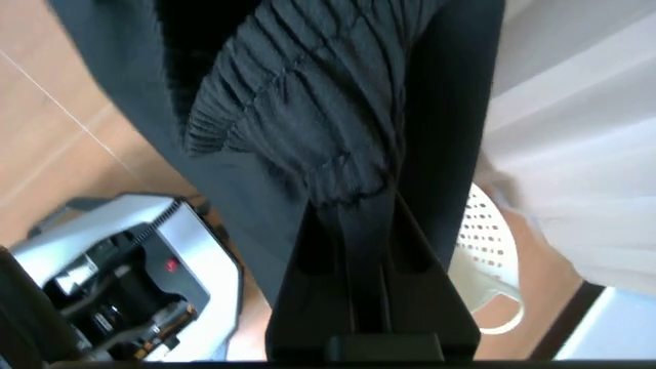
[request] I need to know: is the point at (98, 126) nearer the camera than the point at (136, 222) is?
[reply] no
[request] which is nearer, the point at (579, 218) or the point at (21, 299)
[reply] point at (21, 299)
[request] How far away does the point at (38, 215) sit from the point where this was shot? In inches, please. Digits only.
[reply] 41.4
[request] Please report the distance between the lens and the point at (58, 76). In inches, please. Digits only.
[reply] 43.9
